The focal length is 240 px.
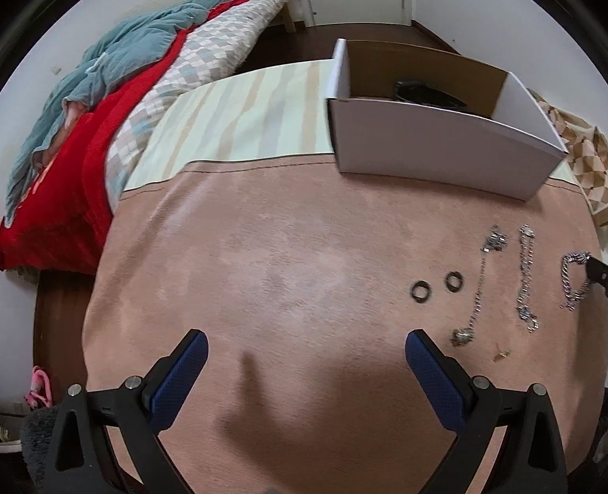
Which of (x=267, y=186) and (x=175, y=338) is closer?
(x=175, y=338)

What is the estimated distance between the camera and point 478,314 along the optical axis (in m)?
0.125

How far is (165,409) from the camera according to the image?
60 millimetres

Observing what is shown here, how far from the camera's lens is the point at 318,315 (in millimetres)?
146

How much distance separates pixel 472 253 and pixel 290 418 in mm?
165

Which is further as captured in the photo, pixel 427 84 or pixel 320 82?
pixel 320 82

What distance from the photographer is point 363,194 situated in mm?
174

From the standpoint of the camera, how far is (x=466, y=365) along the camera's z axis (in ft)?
0.375

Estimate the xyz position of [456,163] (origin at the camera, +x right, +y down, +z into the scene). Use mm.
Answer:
(108, -61, 142)

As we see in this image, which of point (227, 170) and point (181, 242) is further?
point (227, 170)

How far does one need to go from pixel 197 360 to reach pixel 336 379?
82 mm

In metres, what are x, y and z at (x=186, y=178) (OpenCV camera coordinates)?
(-0.113, -0.067, 0.207)

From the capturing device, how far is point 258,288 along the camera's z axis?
159 mm

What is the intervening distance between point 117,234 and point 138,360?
0.140m

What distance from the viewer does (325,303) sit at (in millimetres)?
148

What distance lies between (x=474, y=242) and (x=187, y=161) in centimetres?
27.5

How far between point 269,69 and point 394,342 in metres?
0.371

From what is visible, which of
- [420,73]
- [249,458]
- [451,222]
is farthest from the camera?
[420,73]

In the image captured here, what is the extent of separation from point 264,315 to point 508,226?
20.0 cm

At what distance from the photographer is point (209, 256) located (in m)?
0.175

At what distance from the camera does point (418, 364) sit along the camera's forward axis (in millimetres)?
91

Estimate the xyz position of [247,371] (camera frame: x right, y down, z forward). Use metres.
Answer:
(-0.037, 0.080, 0.138)

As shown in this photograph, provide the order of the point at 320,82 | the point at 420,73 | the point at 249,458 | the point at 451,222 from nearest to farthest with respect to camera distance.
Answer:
the point at 249,458 < the point at 451,222 < the point at 420,73 < the point at 320,82
